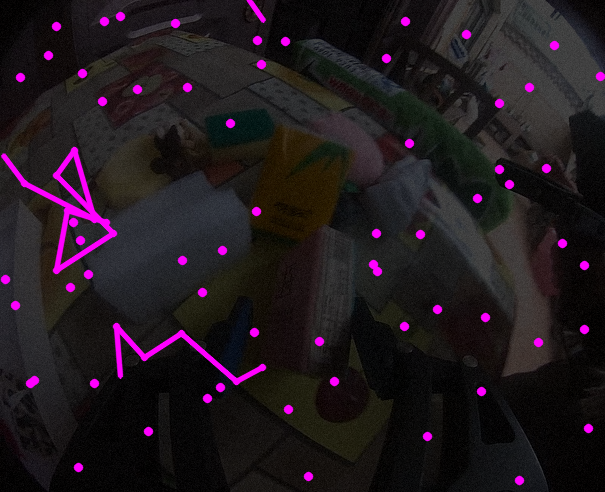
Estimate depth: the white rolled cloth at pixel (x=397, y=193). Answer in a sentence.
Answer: Relative to the camera, the white rolled cloth at pixel (x=397, y=193) sits at a depth of 0.172m.
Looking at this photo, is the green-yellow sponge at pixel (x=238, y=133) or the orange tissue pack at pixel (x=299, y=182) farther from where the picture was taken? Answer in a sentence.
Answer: Of the green-yellow sponge at pixel (x=238, y=133) and the orange tissue pack at pixel (x=299, y=182), the more distant from the viewpoint is the green-yellow sponge.
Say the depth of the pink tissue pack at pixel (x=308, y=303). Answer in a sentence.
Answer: The pink tissue pack at pixel (x=308, y=303) sits 0.082m from the camera.
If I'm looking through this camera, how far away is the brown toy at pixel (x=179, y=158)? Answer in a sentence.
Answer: Measured from the camera, the brown toy at pixel (x=179, y=158) is 0.138m away.
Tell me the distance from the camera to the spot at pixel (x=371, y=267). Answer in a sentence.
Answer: Measured from the camera, the spot at pixel (x=371, y=267) is 0.176m away.
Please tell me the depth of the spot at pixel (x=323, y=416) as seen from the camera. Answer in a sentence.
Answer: Along the camera's viewing axis, the spot at pixel (x=323, y=416) is 0.119m out.
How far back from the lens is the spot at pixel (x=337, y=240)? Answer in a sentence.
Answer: The distance from the camera to the spot at pixel (x=337, y=240) is 0.096m.
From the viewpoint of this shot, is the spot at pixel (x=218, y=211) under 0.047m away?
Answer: no
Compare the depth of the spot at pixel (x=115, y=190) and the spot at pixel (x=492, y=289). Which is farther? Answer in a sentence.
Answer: Measured from the camera, the farther of the spot at pixel (x=115, y=190) and the spot at pixel (x=492, y=289) is the spot at pixel (x=492, y=289).
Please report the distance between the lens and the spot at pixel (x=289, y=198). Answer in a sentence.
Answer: The spot at pixel (x=289, y=198) lies at roughly 0.132m from the camera.
